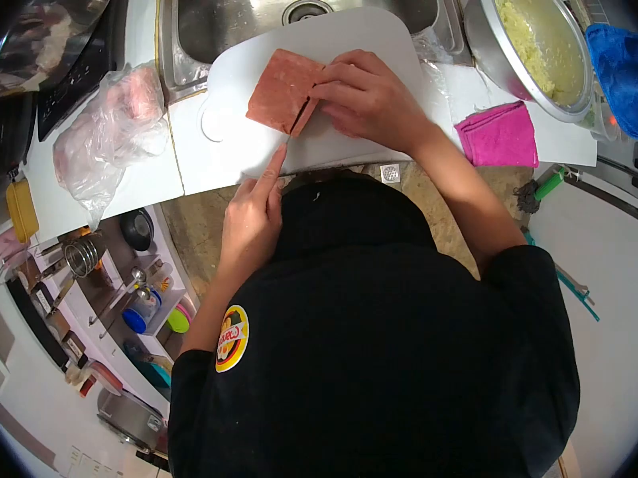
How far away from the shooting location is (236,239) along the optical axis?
0.262m

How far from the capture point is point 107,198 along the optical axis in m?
0.308

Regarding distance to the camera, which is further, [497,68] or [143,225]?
[143,225]

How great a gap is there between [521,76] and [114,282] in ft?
5.086

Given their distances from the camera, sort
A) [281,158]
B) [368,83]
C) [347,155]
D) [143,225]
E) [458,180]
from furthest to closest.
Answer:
[143,225] > [347,155] > [281,158] > [458,180] > [368,83]

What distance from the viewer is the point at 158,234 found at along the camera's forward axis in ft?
4.142

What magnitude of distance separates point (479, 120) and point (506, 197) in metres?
1.345

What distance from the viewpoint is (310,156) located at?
306 millimetres

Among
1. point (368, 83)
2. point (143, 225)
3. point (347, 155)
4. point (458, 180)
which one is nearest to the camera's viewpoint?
point (368, 83)

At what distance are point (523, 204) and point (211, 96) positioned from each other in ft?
5.639

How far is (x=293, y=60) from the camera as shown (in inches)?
8.37

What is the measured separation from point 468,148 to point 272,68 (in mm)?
282

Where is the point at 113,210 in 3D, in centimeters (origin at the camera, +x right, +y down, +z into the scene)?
(-39.9, -5.3, 34.8)

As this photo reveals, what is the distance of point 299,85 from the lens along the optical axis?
0.225 m

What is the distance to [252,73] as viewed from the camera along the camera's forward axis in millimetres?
252

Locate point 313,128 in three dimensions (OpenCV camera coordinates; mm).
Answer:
(-7, -139, 286)

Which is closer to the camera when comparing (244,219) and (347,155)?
(244,219)

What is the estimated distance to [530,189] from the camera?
110.3 centimetres

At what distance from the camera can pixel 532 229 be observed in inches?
47.55

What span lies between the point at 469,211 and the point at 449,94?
17.0 cm

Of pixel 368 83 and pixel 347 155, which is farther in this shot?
pixel 347 155

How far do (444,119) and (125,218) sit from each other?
1.621 meters

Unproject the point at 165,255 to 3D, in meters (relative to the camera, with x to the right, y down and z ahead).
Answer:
(-0.975, 0.109, 1.336)
